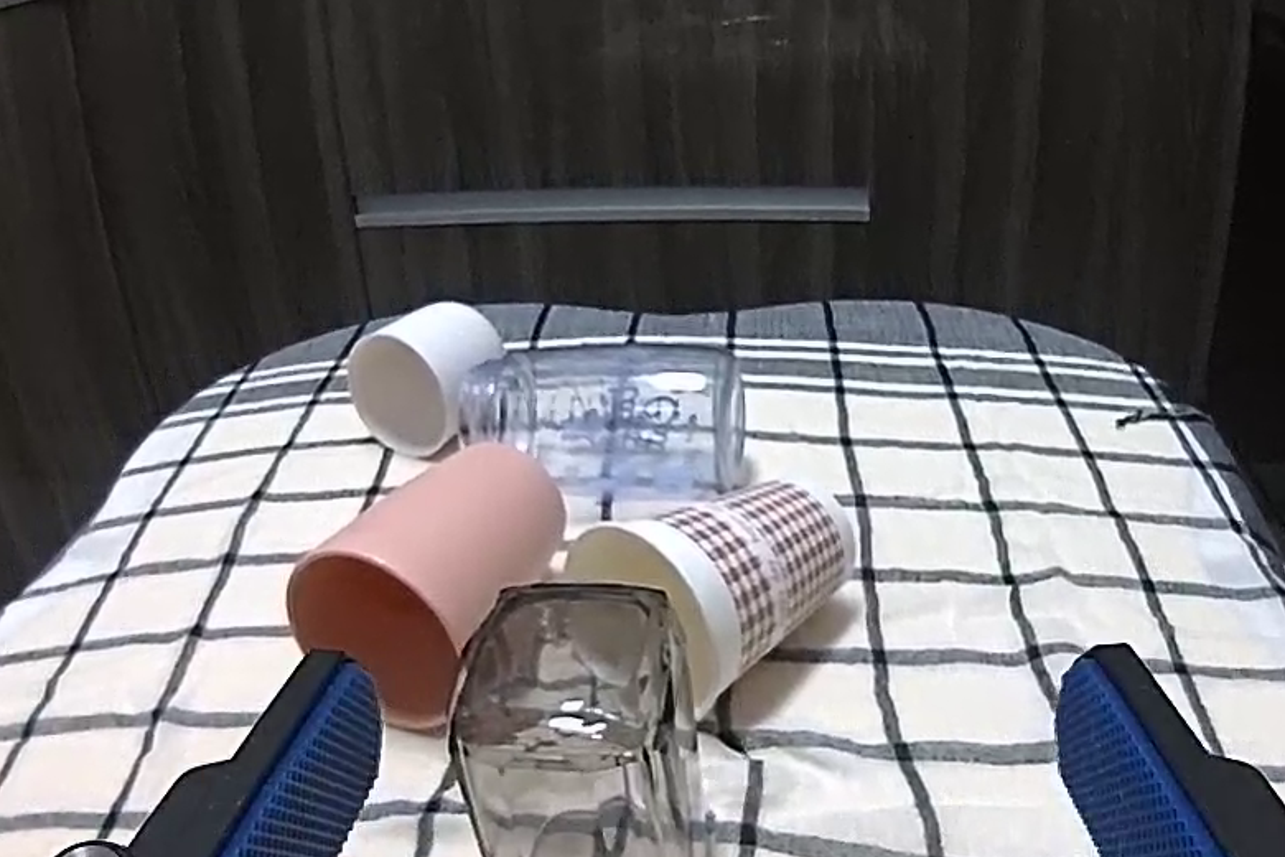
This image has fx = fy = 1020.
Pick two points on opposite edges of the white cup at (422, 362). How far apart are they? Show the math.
Actual size ≈ 8.4 cm
Edges: (379, 441), (455, 303)
Size in pixels = √((455 − 379)² + (441 − 303)²) = 158 px
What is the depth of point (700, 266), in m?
1.131
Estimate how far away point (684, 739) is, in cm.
24.8
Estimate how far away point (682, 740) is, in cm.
24.0
